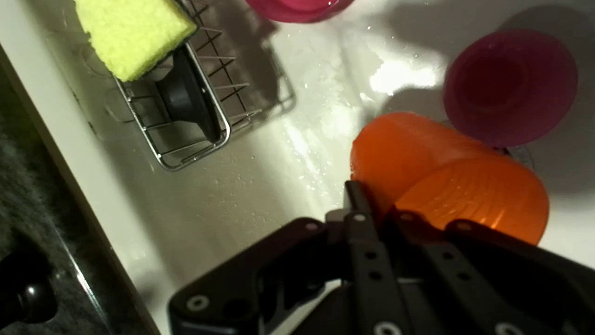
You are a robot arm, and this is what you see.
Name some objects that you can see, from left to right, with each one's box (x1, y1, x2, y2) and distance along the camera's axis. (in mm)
yellow sponge: [74, 0, 196, 81]; 213 mm
black sink stopper: [156, 47, 222, 143]; 242 mm
pink bowl: [443, 29, 578, 147]; 287 mm

